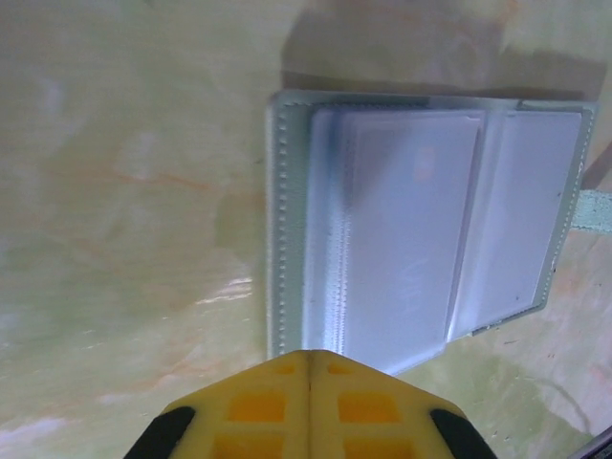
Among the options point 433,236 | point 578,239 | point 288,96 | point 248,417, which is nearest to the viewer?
point 248,417

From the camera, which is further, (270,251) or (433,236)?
(433,236)

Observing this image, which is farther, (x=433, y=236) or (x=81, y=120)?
(x=433, y=236)

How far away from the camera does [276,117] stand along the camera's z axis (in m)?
0.095

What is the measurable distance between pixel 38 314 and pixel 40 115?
0.045 metres

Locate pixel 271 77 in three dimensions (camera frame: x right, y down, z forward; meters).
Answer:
(-0.009, -0.039, 0.097)

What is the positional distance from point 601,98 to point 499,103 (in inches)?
3.18

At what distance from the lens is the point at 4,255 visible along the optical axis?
0.080 metres

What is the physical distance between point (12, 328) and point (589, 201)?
0.237m

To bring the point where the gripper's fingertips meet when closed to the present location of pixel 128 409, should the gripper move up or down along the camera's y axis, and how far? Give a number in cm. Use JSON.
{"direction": "down", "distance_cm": 2.2}

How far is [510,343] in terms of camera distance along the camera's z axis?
207mm

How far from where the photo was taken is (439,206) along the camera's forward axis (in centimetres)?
12.5

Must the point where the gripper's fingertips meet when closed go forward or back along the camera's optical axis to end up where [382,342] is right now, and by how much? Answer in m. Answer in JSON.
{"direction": "forward", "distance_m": 0.038}

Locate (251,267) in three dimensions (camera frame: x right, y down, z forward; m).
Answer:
(-0.016, 0.011, 0.111)

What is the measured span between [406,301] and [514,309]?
8.3cm

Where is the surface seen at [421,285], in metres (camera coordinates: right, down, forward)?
(0.041, 0.020, 0.133)

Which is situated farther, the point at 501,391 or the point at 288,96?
the point at 501,391

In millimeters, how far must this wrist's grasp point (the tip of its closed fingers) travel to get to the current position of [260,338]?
31

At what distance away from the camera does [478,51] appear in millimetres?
129

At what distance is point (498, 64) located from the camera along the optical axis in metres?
0.135

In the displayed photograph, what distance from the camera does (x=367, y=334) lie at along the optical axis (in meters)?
0.128

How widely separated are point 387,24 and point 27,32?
3.47 inches

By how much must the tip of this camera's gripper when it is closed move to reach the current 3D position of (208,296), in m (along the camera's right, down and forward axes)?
(-0.029, -0.010, 0.012)

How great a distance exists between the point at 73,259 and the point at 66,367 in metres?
0.029

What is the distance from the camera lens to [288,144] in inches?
3.82

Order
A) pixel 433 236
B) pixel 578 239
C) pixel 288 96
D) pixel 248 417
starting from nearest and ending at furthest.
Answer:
pixel 248 417, pixel 288 96, pixel 433 236, pixel 578 239

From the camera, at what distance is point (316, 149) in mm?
99
